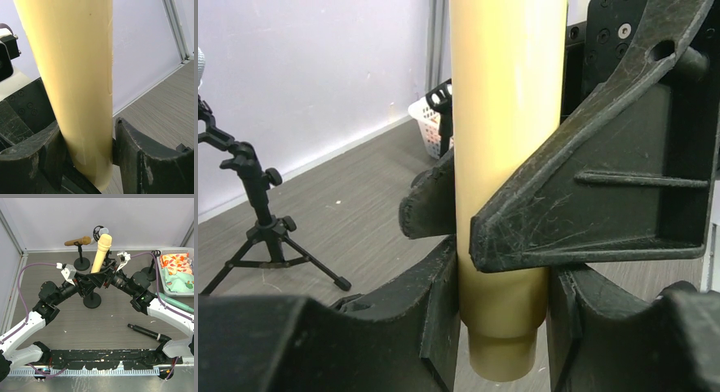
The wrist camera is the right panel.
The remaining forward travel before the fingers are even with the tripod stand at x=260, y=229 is 15.7 centimeters.
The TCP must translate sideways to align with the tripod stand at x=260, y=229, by 29.3 centimeters to the left.
